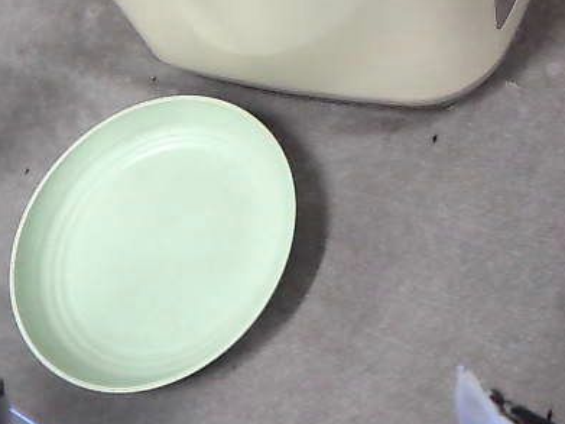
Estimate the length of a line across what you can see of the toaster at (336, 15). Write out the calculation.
Actual size ≈ 23.5 cm
Edge pixels: (126, 15), (522, 15)
Size in the image = 522 - 126 = 396 px
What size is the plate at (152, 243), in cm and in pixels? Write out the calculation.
Actual size ≈ 19.9 cm
Edge pixels: (39, 358), (266, 130)
Size in the image = sqrt((266 - 39)^2 + (358 - 130)^2) = 322 px
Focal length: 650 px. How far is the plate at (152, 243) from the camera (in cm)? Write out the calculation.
Distance = focal length * actual size / size in the image = 650 * 19.9 / 322 = 40.2 cm
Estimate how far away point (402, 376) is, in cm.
33.8
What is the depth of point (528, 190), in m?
0.35
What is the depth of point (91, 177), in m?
0.46
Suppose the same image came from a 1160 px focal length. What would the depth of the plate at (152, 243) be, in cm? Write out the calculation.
Distance = focal length * actual size / size in the image = 1160 * 19.9 / 322 = 71.7 cm
